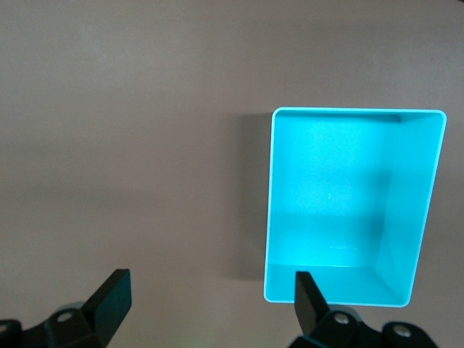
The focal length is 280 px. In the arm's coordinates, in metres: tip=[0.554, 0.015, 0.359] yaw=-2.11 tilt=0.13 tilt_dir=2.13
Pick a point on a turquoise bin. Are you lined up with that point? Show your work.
Turquoise bin: pixel (351, 175)
Where the gripper would land: (237, 162)
Offset right in the picture ~ 0.207 m
Offset up in the picture ~ -0.022 m
Picture right, in the arm's axes = (cos(yaw), sin(yaw)) = (cos(-2.11), sin(-2.11)) = (-0.513, -0.858)
Picture up, in the arm's axes = (-sin(yaw), cos(yaw)) = (0.858, -0.513)
Move = offset right * picture right + offset up * picture up = 0.207 * (-0.513, -0.858) + (-0.022) * (0.858, -0.513) = (-0.125, -0.166) m
Target = tip + move = (0.554, 0.015) + (-0.125, -0.166) = (0.429, -0.151) m
Length of the move = sqrt((-0.125)**2 + (-0.166)**2) = 0.208 m
Lined up (within 0.02 m)? 0.208 >= 0.02, so no
